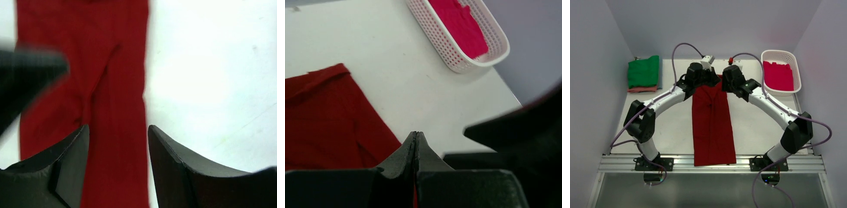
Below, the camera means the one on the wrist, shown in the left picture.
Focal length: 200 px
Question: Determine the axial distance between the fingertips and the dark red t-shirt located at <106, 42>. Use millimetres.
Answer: 208 millimetres

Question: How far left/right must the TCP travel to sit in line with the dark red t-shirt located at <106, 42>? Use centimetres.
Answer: Left 2.2 centimetres

